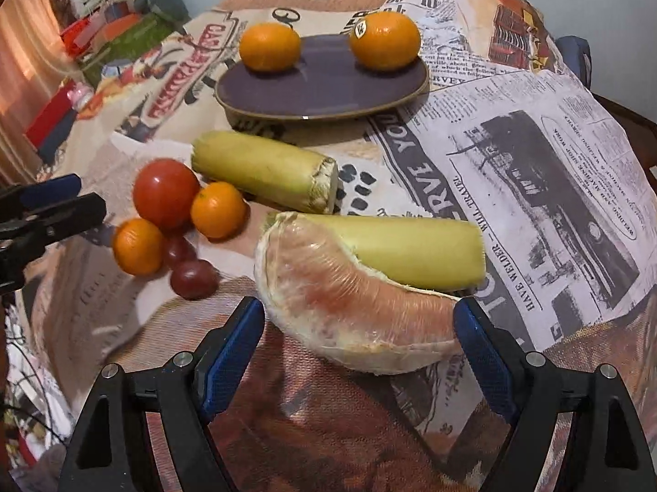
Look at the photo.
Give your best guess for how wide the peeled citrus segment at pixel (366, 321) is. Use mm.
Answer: ~42 mm.
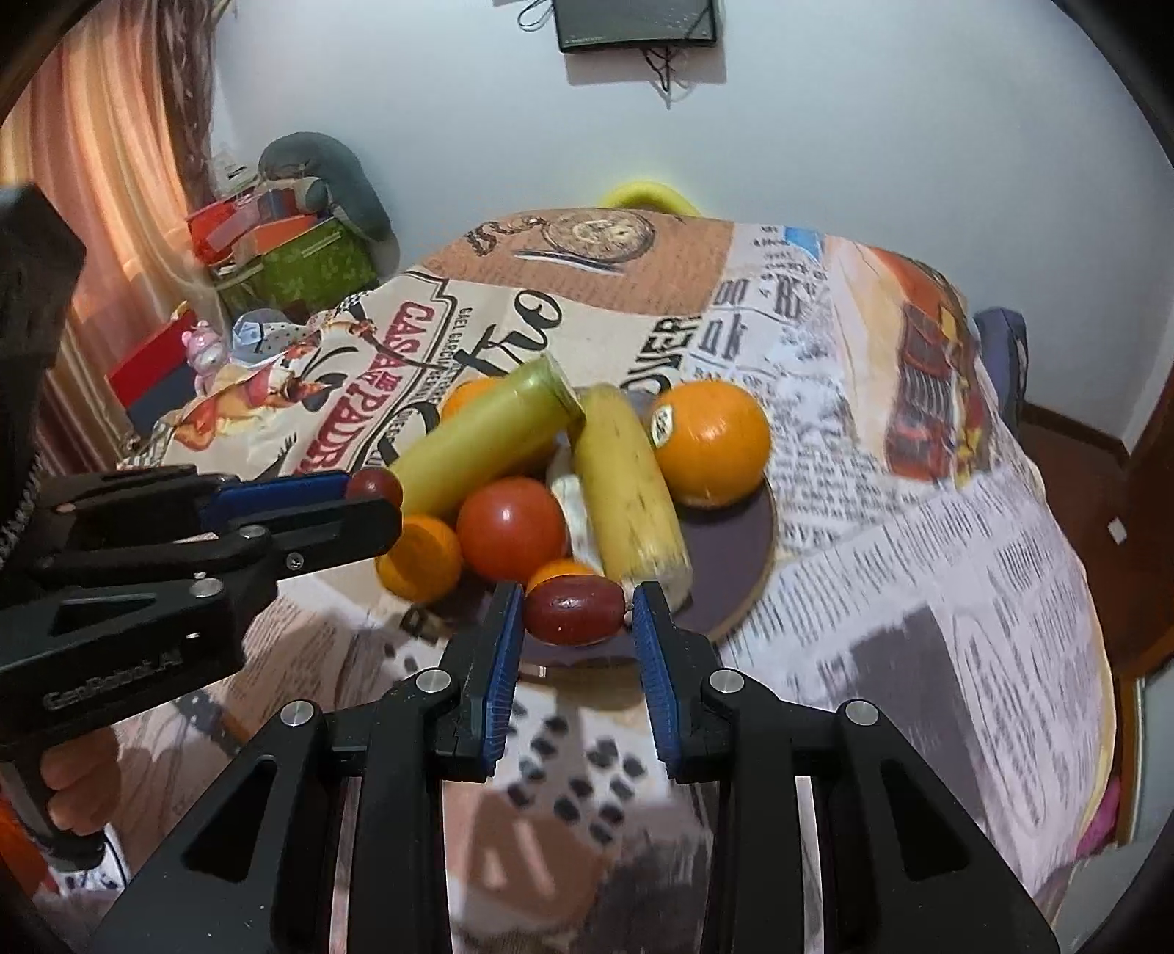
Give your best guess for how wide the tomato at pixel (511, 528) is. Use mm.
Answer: ~46 mm.
